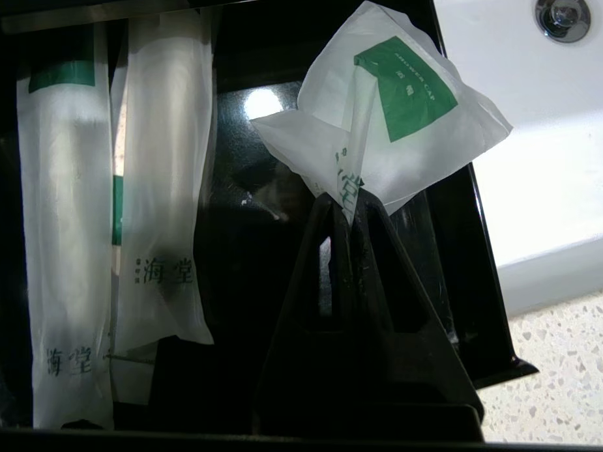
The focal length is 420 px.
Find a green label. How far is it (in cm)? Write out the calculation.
Pixel: (416, 96)
Edges: (384, 41), (426, 126)
Apparent size = sqrt((426 - 384)^2 + (126 - 41)^2) = 95 px
Real size: about 3.0 cm
Distance from the camera = focal length * real size / apparent size = 420 * 3.0 / 95 = 13.3 cm
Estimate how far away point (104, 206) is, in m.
0.171
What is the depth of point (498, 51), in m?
0.383
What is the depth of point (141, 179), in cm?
17.3
